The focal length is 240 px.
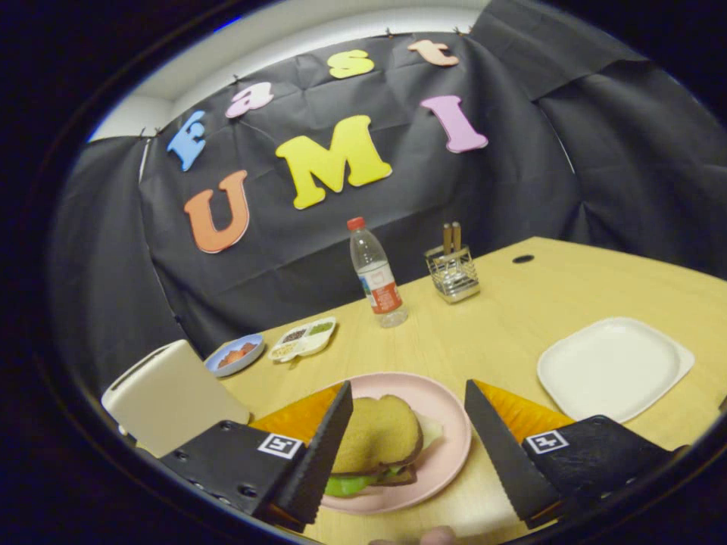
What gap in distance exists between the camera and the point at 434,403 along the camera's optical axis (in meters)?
0.19

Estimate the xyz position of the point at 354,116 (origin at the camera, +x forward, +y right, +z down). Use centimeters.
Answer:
(73.8, -7.3, -67.2)

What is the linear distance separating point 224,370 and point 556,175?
130.0 cm

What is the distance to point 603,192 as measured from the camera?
1.661 feet

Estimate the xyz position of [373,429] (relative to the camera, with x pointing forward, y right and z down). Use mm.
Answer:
(151, 0, 138)

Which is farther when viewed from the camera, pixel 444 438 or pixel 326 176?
pixel 326 176

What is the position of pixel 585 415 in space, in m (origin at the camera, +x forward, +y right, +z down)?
(0.094, 0.165, 0.134)

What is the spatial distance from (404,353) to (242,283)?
735 mm

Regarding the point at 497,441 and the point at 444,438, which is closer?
the point at 497,441

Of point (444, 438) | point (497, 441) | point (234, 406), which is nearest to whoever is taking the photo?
point (497, 441)

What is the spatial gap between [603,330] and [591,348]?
0.118ft

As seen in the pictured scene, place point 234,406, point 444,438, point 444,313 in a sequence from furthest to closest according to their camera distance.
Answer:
point 444,313 → point 234,406 → point 444,438

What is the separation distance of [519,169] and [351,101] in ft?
2.39

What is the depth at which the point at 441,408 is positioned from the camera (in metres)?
0.18

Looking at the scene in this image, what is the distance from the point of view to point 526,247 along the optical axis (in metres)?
0.60

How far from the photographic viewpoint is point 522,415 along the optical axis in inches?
3.02

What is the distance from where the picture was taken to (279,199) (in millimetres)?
809

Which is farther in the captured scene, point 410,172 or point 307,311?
point 307,311

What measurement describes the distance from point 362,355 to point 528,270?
0.40 meters

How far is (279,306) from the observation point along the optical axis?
0.86 meters

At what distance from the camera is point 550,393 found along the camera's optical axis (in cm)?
13.6

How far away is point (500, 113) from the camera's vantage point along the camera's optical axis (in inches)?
25.55

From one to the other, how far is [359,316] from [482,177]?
69.4cm
